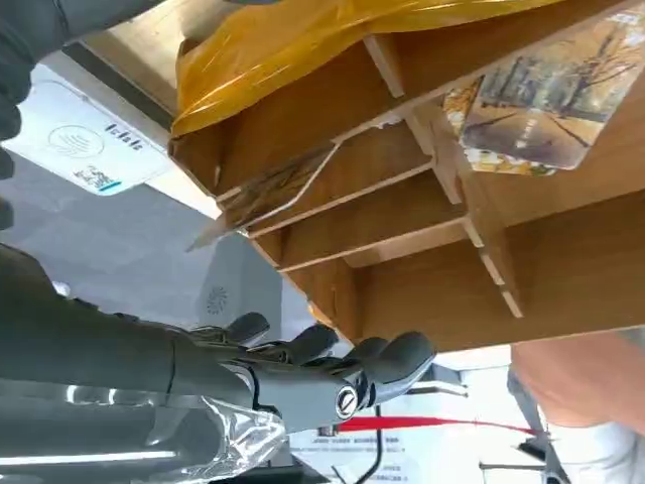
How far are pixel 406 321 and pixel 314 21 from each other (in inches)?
6.57

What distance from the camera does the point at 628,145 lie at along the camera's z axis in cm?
19.4

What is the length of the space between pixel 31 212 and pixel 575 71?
7.154 ft

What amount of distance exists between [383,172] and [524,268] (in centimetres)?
10.2

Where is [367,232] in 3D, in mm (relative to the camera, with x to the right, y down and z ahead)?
(20, -4, 199)

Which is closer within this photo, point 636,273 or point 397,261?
point 636,273

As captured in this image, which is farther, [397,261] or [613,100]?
[397,261]

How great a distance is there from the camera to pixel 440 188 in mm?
183

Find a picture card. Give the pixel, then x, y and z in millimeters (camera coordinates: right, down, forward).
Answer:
(560,96), at (95, -58, 178)

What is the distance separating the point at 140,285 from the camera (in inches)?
102.98

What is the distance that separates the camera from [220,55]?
0.178m

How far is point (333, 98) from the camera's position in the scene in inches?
6.74

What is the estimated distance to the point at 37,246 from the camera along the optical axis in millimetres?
2144

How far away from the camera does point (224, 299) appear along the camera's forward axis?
136.8 centimetres

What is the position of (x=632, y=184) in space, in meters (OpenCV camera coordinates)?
(0.143, -0.027, 0.206)

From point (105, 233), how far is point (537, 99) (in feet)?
7.122

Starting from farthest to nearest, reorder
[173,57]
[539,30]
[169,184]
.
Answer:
[169,184] → [173,57] → [539,30]

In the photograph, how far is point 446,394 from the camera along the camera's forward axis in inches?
188.22
